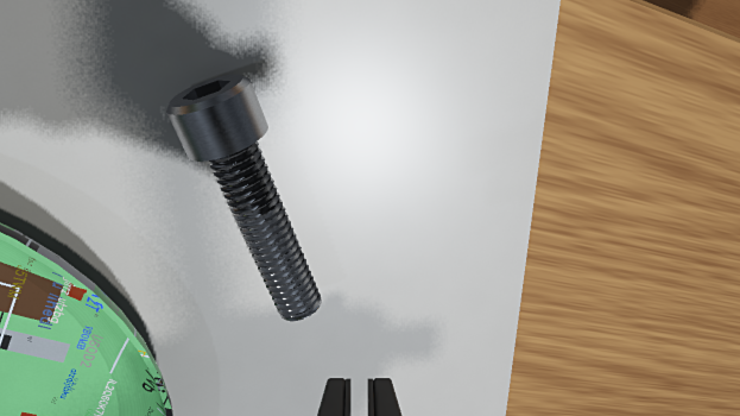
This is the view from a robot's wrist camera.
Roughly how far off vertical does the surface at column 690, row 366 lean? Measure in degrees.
90 degrees.
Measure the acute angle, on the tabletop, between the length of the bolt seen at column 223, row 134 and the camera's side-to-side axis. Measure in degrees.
74 degrees.
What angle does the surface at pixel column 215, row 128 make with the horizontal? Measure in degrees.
3 degrees.
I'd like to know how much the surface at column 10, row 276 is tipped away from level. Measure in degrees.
2 degrees.
